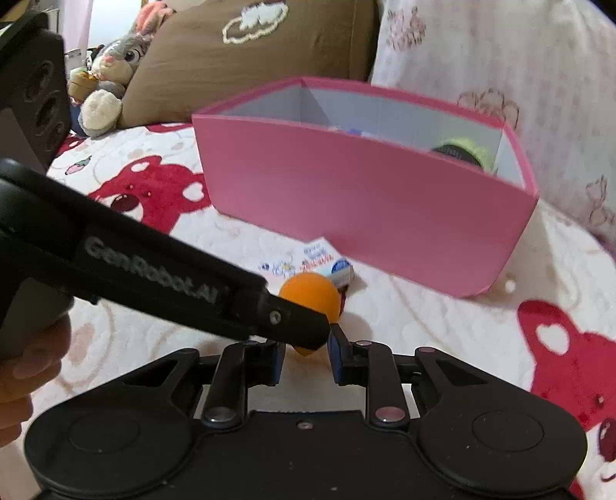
The surface at (219, 205) sits 12 in from the camera.
The surface at (370, 86) sits 12 in from the camera.
The surface at (147, 164) sits 16 in from the camera.
The surface at (382, 259) sits 9 in from the camera.
The surface at (537, 364) sits 6 in from the camera.
The surface at (332, 104) sits 14 in from the camera.
The distance from the surface at (382, 259) to the surface at (370, 86) is 10 in.
